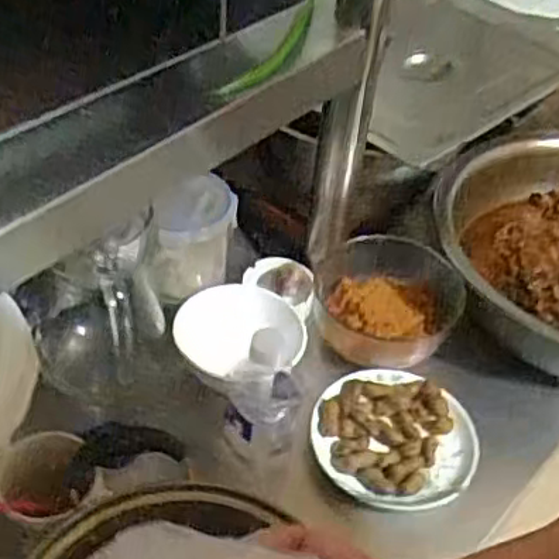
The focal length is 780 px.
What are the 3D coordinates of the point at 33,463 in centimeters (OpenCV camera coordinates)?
(-19.5, 14.6, 59.9)

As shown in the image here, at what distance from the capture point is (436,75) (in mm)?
977

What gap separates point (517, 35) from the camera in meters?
0.961

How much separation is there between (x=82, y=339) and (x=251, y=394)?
208 millimetres

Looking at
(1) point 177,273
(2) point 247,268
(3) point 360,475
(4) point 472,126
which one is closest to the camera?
(3) point 360,475

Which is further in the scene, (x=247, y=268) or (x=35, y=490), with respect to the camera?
(x=247, y=268)

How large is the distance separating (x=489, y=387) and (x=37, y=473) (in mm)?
463

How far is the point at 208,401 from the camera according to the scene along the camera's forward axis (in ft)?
2.588

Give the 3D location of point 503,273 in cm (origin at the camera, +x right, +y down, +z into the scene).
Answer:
(24.1, -0.4, 86.6)

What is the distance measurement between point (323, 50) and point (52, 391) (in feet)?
1.227

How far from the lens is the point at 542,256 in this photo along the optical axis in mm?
903

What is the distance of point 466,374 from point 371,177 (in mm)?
228

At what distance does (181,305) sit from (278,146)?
20.0cm

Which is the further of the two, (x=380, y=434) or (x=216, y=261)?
(x=216, y=261)

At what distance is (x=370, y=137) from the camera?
2.741ft

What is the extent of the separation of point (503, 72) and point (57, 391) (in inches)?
24.26

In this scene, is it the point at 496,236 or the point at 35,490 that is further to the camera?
the point at 496,236

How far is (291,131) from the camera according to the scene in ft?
2.705

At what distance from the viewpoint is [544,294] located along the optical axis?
86.2 centimetres

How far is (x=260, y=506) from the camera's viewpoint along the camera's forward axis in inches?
22.12

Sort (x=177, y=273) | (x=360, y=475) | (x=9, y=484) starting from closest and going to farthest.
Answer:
1. (x=9, y=484)
2. (x=360, y=475)
3. (x=177, y=273)

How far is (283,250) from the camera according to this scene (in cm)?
97.2

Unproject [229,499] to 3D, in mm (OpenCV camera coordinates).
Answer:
(-38, 164, 569)
